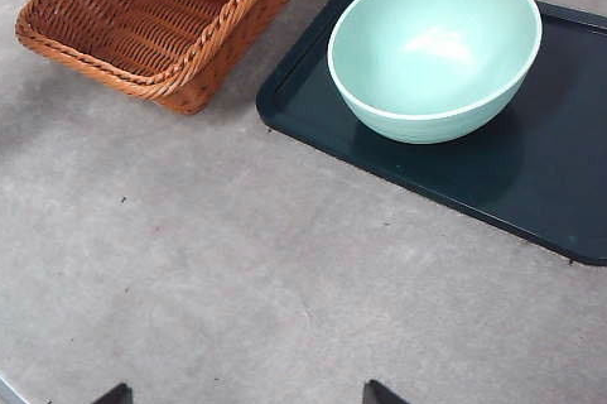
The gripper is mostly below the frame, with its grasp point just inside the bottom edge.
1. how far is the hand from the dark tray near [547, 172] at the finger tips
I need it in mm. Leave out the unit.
292
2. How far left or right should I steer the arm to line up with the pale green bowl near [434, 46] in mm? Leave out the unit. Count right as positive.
+130
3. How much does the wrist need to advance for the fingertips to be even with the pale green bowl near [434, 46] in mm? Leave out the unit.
314
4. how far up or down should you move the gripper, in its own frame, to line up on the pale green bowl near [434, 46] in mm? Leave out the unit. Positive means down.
-70
